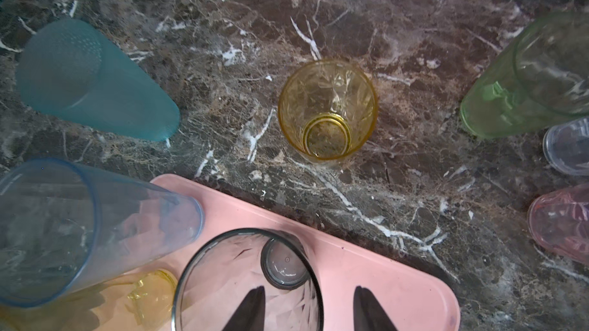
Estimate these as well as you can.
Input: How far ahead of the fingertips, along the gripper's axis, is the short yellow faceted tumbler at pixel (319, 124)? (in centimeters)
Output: 21.1
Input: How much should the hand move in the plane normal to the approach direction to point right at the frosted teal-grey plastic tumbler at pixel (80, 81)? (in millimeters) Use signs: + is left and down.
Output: 181, -73
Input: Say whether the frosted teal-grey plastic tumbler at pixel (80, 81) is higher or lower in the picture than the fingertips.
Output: higher
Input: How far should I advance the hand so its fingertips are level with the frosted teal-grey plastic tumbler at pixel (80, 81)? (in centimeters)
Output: 13.0
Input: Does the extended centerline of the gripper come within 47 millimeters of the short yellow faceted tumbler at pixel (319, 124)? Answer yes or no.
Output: yes
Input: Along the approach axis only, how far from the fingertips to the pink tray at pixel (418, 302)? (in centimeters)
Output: 9.1
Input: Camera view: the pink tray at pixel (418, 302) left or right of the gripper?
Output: right
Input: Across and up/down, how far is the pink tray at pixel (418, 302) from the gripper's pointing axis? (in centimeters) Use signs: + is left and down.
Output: -12.3, 13.3
